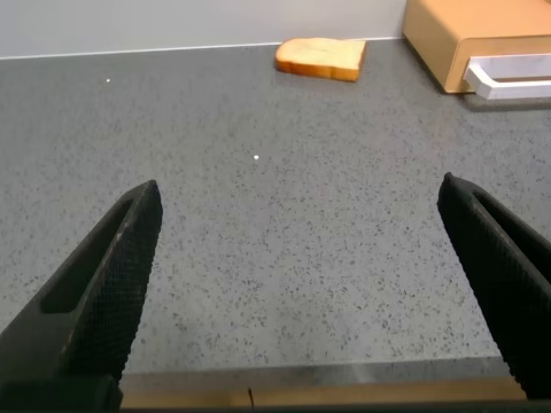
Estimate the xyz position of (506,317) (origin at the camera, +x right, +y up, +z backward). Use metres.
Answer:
(0.054, -0.026, -0.087)

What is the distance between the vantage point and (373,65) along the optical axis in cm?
58.1

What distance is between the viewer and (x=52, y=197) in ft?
1.352

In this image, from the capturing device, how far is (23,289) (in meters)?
0.332

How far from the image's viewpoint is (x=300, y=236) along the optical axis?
0.371 metres

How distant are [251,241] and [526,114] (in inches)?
16.43

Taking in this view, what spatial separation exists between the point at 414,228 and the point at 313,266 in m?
0.113

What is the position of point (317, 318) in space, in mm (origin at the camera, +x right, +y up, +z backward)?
(35, -94, -311)

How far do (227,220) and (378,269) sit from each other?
15.7 centimetres

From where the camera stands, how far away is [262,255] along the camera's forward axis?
1.170 feet

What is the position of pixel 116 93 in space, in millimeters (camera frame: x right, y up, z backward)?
(-239, 170, -552)

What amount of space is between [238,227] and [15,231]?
232 mm

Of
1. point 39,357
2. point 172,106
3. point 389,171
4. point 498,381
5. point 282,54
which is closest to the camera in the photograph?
point 39,357

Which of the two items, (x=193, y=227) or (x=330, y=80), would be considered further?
(x=330, y=80)

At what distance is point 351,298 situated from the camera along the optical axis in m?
0.324

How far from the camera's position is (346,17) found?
2.059ft

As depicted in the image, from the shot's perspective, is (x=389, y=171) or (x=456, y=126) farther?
(x=456, y=126)

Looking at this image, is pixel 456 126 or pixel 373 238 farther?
pixel 456 126

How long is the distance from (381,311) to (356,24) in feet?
1.698

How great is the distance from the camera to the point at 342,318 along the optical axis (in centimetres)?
31.1

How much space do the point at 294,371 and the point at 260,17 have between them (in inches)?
21.84

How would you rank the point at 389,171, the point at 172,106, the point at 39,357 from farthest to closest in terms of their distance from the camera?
1. the point at 172,106
2. the point at 389,171
3. the point at 39,357

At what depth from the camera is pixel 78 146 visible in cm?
47.5
